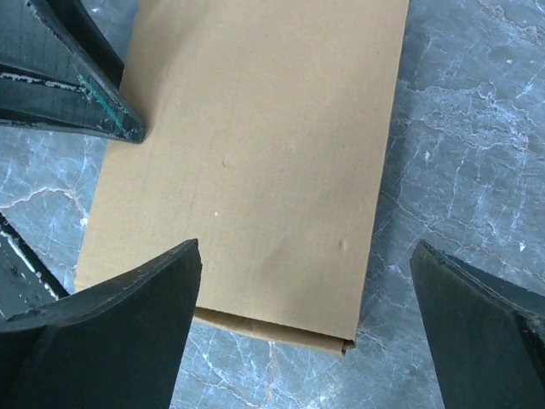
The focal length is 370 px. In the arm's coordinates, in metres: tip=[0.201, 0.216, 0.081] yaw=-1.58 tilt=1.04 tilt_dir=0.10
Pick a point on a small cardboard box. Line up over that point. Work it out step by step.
Small cardboard box: pixel (259, 80)
Where the gripper would land: (320, 249)
Error right in the image ≈ -0.034 m
Error up in the image ≈ 0.094 m
Image right, in the arm's axes = (cos(yaw), sin(yaw)) = (cos(-1.58), sin(-1.58)) = (-0.009, -1.000)
Image up, in the arm's axes = (-sin(yaw), cos(yaw)) = (1.000, -0.009)
Move = error right × image right + error up × image up = -0.034 × (-0.009, -1.000) + 0.094 × (1.000, -0.009) = (0.094, 0.033) m
Target = tip + move = (0.201, 0.216) + (0.094, 0.033) = (0.295, 0.249) m
Length of the move = √(0.094² + 0.033²) = 0.100 m
Lined up to begin with (within 0.02 m)? 0.100 ≥ 0.02, so no
